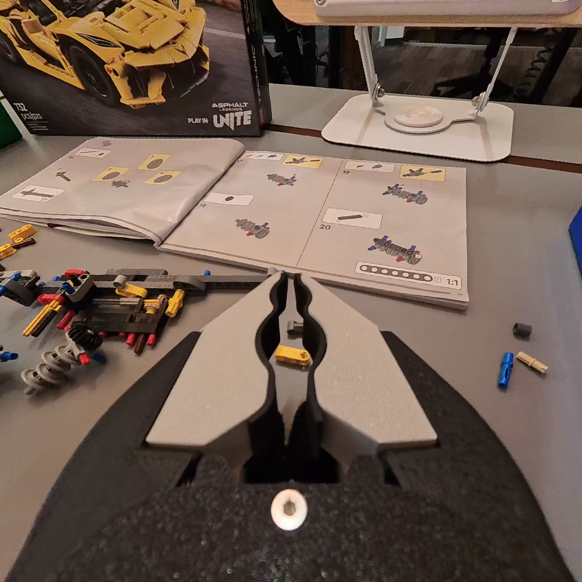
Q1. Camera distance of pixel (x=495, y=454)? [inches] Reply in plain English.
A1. Pixel (x=495, y=454) has a depth from the camera of 2.3 inches.

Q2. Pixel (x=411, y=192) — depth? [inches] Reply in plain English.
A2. The estimated depth of pixel (x=411, y=192) from the camera is 12.0 inches.

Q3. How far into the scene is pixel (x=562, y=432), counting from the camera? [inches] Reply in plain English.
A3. Measured from the camera, pixel (x=562, y=432) is 6.1 inches away.

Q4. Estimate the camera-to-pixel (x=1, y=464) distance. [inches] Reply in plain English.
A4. Pixel (x=1, y=464) lies at roughly 6.7 inches from the camera.

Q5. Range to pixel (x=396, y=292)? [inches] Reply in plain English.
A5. The camera is separated from pixel (x=396, y=292) by 8.8 inches.

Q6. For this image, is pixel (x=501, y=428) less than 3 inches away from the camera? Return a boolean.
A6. false

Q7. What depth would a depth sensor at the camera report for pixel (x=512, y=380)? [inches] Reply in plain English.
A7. Pixel (x=512, y=380) has a depth from the camera of 6.9 inches.

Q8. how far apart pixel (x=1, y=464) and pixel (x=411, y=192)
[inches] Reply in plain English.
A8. A string stretched from pixel (x=1, y=464) to pixel (x=411, y=192) would measure 15.0 inches.

